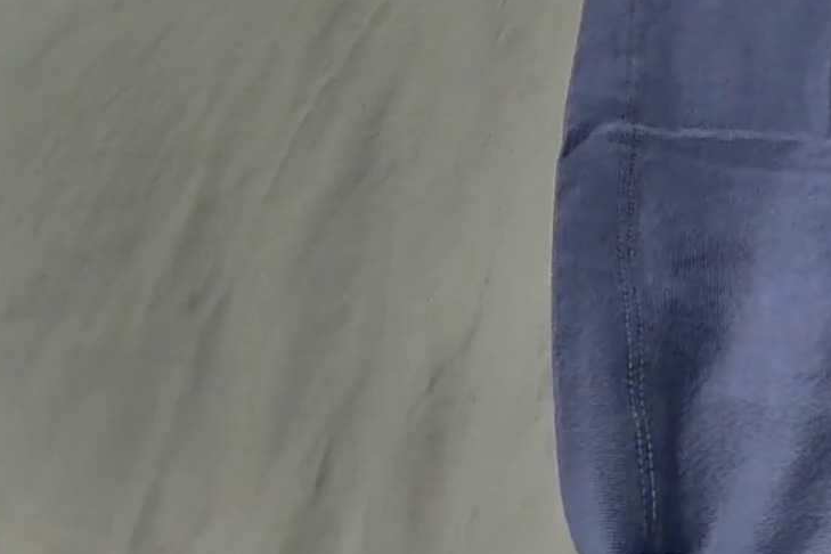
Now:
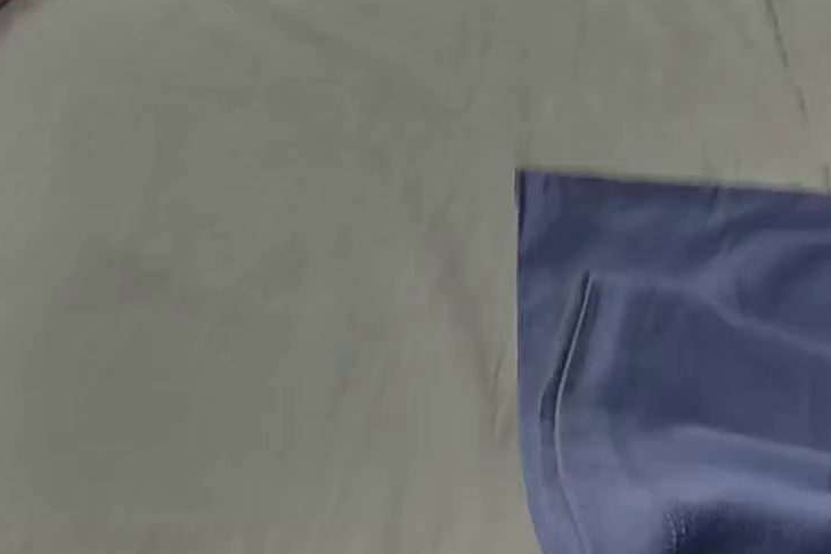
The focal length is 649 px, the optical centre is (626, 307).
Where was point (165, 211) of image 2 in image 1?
out of view
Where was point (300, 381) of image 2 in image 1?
[293, 24]
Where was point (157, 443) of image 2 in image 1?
[134, 105]
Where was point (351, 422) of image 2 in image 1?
[344, 48]
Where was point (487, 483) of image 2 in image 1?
[493, 87]
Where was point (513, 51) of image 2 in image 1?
out of view
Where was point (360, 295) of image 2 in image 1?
out of view
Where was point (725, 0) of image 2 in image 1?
out of view
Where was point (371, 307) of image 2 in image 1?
out of view
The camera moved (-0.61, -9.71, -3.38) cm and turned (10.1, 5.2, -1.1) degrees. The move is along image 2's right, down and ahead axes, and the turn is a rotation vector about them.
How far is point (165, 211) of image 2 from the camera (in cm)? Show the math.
Same point in image 1: out of view, so can't triangulate
Estimated depth ~ 27.5 cm
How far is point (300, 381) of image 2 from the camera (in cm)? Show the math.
Same point in image 1: (293, 24)
Lens distortion: too large to triangulate
Estimated depth ~ 23.5 cm
